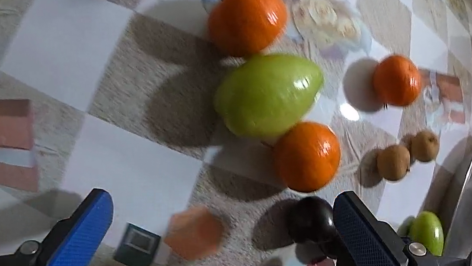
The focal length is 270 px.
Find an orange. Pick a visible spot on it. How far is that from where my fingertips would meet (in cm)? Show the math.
Where the fingertips would meet: at (220, 182), depth ≈ 13.1 cm
Orange: at (308, 153), depth ≈ 13.5 cm
Forward = object depth − fingertip depth = 13.5 − 13.1 = 0.4 cm
Right of the fingertips ≈ 4.7 cm
Down from the fingertips ≈ -1.4 cm
Distance = √(forward² + right² + down²) = √(0.4² + 4.7² + (-1.4)²) = 4.9 cm
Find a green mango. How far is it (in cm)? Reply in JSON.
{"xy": [265, 96], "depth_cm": 12.6}
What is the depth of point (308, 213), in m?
0.142
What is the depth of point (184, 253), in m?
0.137
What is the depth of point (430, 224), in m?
0.160
